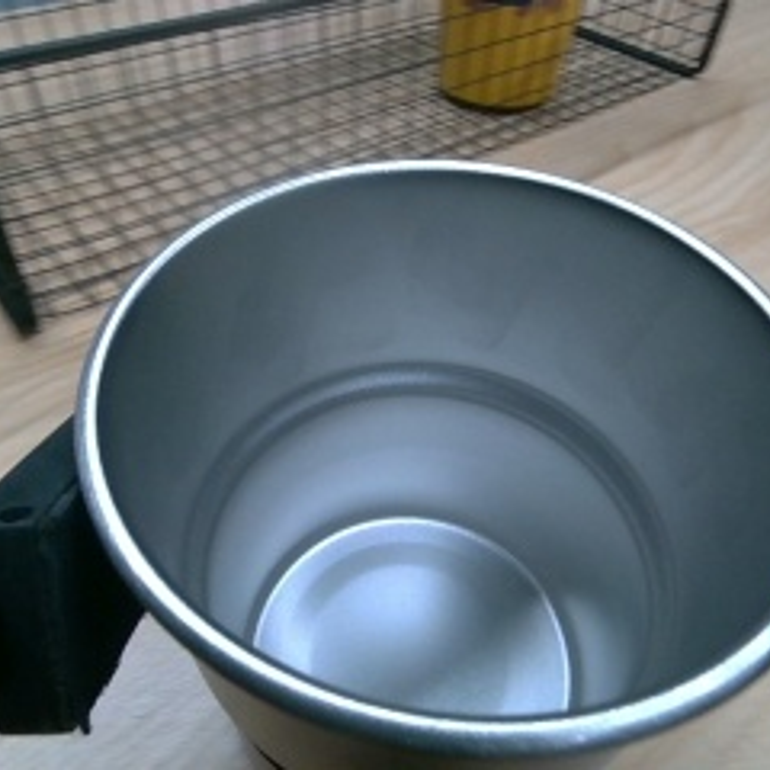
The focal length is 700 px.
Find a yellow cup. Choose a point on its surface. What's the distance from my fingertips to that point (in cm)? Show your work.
Where the fingertips would meet: pixel (426, 425), depth: about 11.2 cm
Yellow cup: pixel (505, 36), depth: about 30.5 cm
Ahead = object depth - fingertip depth = 30.5 - 11.2 = 19.3 cm
Right of the fingertips: about 5.4 cm
Down from the fingertips: about -16.0 cm
Straight-line distance = sqrt(ahead^2 + right^2 + down^2) = sqrt(19.3^2 + 5.4^2 + (-16.0)^2) = 25.6 cm
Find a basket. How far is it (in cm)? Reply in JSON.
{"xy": [94, 117], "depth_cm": 32.2}
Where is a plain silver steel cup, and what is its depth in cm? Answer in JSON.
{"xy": [463, 463], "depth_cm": 12.2}
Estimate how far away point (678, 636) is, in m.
0.082
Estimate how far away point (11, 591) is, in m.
0.065
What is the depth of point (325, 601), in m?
0.123
